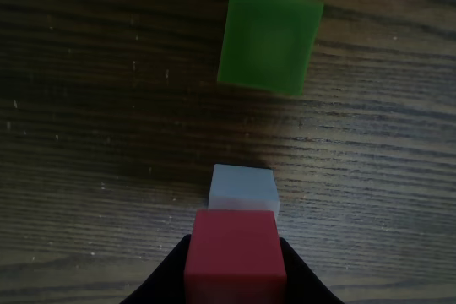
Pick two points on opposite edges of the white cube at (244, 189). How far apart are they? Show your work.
Real span ≈ 2.6 cm
Edge pixels: (210, 185), (277, 193)
Span in pixels = sqrt((277 - 210)^2 + (193 - 185)^2) = 67 px
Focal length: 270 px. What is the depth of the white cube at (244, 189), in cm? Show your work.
Depth = focal length * real span / span in pixels = 270 * 2.6 / 67 = 10.5 cm
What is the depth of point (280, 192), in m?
0.125
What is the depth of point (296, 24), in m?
0.073
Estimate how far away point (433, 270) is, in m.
0.141
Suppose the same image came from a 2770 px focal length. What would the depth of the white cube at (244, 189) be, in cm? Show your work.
Depth = focal length * real span / span in pixels = 2770 * 2.6 / 67 = 107.5 cm
